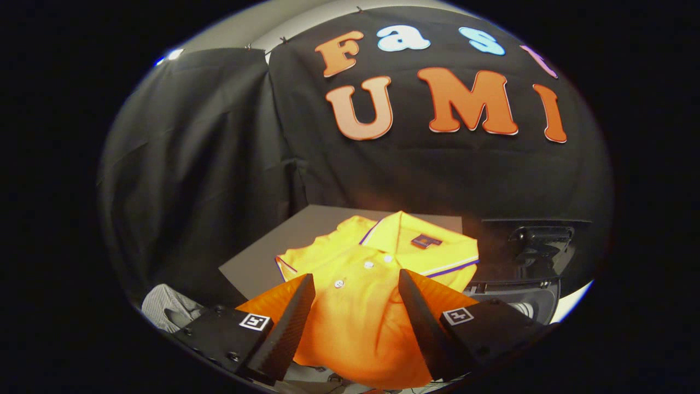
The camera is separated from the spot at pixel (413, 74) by 19 inches.
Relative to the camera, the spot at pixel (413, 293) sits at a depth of 4 inches.
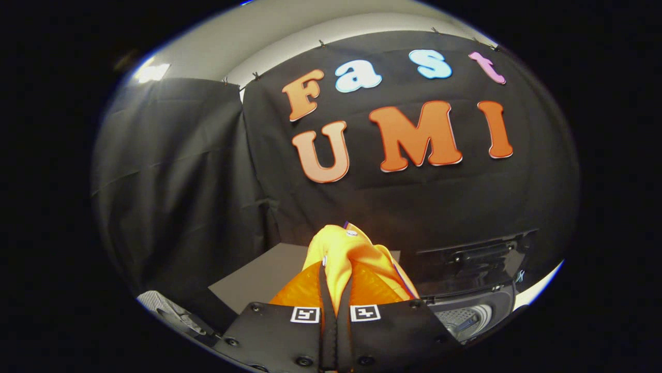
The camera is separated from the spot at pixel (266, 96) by 33 inches.
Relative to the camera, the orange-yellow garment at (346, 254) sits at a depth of 5 inches.
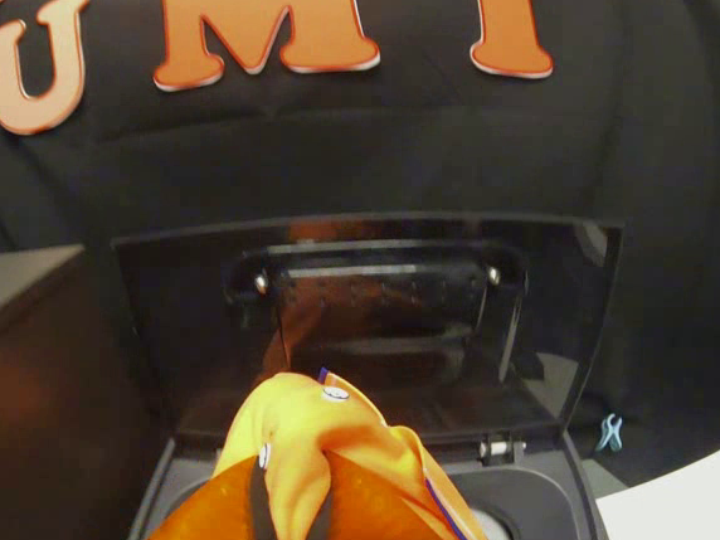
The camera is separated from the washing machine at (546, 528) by 11 inches.
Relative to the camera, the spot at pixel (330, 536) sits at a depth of 3 inches.
